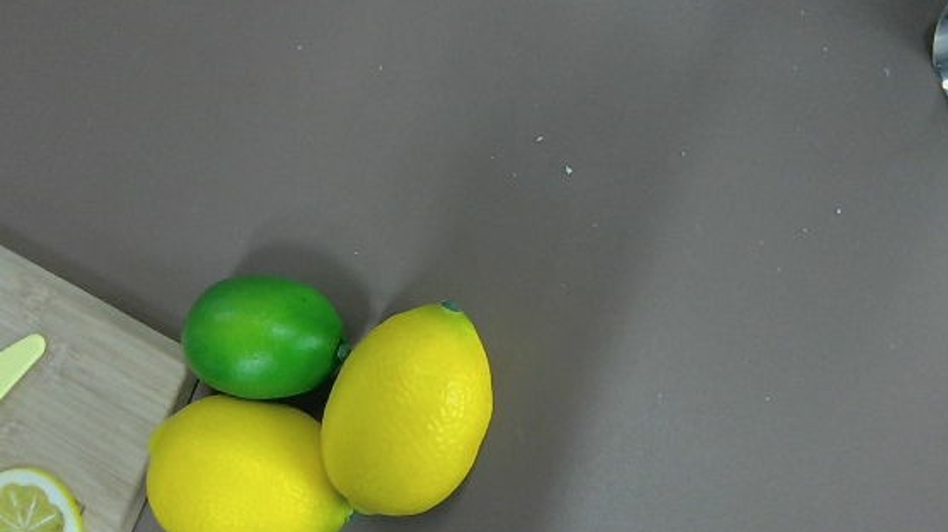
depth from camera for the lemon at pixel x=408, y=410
31.1 cm
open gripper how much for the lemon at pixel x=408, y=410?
6.6 cm
